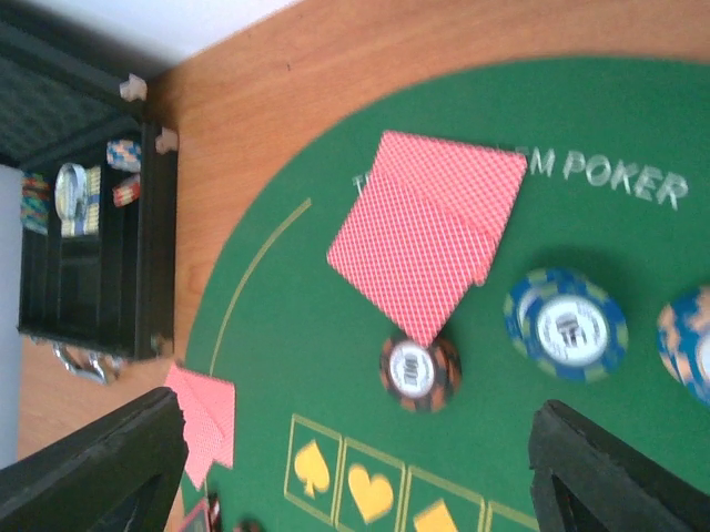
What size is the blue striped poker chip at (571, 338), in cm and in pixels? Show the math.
True size: about 4.0 cm
Edge pixels: (550, 373), (603, 290)
Size in the image = sqrt((603 - 550)^2 + (373 - 290)^2) = 98 px
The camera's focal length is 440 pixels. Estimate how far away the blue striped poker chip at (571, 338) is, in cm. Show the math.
Distance from the camera = focal length * true size / size in the image = 440 * 4.0 / 98 = 18.0 cm
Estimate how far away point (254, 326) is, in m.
0.318
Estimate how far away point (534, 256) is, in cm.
20.2
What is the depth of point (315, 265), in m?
0.284
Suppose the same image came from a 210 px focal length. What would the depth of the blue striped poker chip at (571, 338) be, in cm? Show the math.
Distance from the camera = focal length * true size / size in the image = 210 * 4.0 / 98 = 8.6 cm
